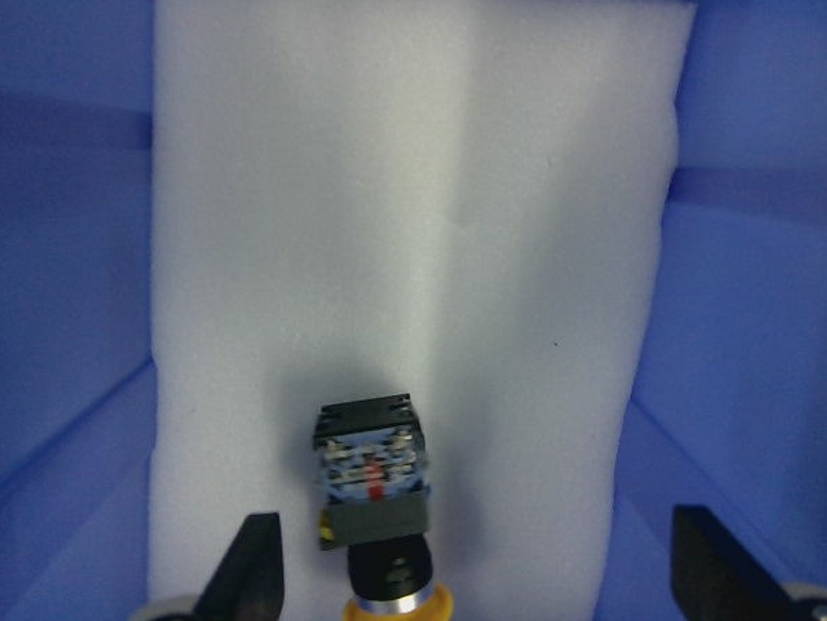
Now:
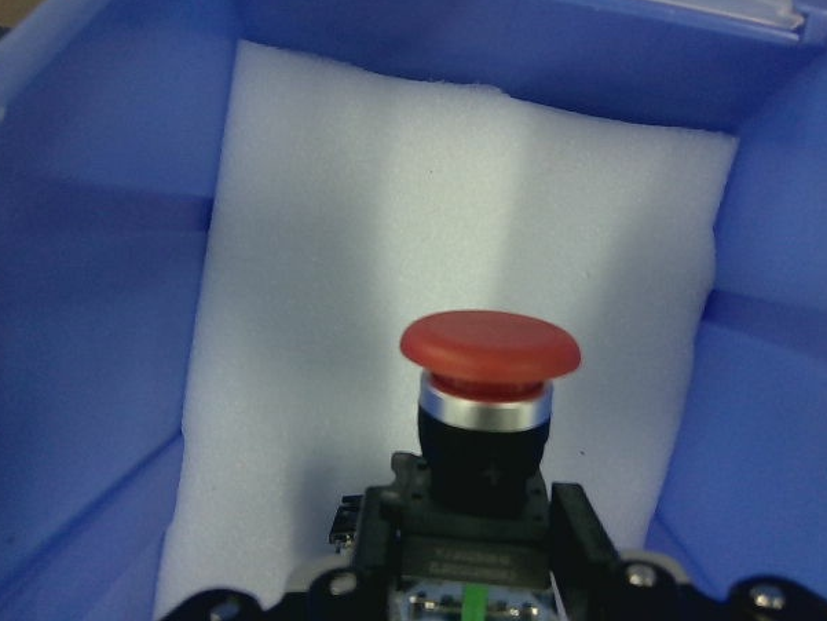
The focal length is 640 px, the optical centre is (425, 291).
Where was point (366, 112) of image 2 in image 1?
[302, 5]
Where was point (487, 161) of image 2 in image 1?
[436, 49]
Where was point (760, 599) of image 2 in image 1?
on the gripper
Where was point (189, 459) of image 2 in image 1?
[163, 384]
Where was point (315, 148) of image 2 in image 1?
[252, 49]
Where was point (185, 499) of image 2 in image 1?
[164, 423]
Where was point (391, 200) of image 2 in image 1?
[339, 100]
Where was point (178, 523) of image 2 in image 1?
[161, 448]
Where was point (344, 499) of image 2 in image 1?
[323, 409]
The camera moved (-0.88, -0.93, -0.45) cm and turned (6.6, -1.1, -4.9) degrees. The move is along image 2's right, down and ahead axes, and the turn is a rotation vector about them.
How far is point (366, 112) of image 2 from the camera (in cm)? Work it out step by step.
Match in image 1: (302, 5)
Lens distortion: small
Without the rotation = (302, 5) rotated by (-6.6, 1.1, 4.9) degrees = (340, 82)
Shift in y = 82 - 112 = -30 px
Pixels from centre = 82 - 291 = -209 px
Depth = (focal length · move down - pixels from centre · move ahead) / shift = (640 · (-0.93) - (-209) · (-0.45)) / (-30) = (-595.2 - 94.05) / (-30) = -689.25 / (-30) = 23.0 cm
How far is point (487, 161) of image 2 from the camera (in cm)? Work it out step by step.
Match in image 1: (436, 49)
Lens distortion: small
Without the rotation = (436, 49) rotated by (-6.6, 1.1, 4.9) degrees = (465, 132)
Shift in y = 132 - 161 = -29 px
Pixels from centre = 132 - 291 = -159 px
Depth = (focal length · move down - pixels from centre · move ahead) / shift = (640 · (-0.93) - (-159) · (-0.45)) / (-29) = (-595.2 - 71.55) / (-29) = -666.75 / (-29) = 23.0 cm
